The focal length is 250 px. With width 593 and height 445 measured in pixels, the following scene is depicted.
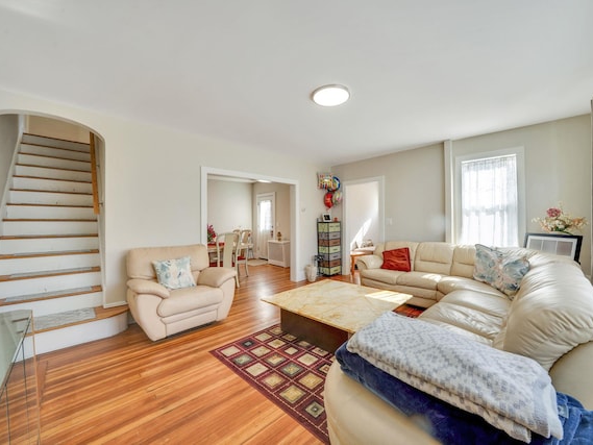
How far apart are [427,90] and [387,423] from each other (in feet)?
8.62

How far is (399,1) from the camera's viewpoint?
1.37m

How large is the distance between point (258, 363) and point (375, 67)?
2.68m

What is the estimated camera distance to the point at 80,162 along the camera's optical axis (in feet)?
14.0

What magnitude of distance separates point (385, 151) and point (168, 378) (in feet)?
14.6

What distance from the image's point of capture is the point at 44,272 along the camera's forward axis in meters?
2.99

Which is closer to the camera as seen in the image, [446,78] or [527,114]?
[446,78]

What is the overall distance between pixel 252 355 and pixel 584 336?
2215 millimetres

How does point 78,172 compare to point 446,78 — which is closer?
point 446,78

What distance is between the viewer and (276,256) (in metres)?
6.84

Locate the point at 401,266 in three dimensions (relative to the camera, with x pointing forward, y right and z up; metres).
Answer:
(3.80, 1.66, -0.68)

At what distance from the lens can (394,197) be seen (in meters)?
4.61

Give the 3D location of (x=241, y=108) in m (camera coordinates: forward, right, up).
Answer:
(2.74, -0.59, 1.24)

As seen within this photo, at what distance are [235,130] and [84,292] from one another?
262 cm

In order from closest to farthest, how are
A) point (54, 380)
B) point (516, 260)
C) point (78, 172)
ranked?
point (54, 380)
point (516, 260)
point (78, 172)

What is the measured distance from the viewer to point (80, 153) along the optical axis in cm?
444

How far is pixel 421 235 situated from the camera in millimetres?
4260

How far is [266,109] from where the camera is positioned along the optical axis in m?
2.76

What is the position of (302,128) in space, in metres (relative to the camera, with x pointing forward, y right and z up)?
(3.33, 0.10, 1.26)

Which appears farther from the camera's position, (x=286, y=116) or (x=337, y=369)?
(x=286, y=116)

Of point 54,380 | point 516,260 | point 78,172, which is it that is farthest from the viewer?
point 78,172

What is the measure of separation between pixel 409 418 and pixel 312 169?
4.90m

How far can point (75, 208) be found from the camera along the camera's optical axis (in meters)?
3.67
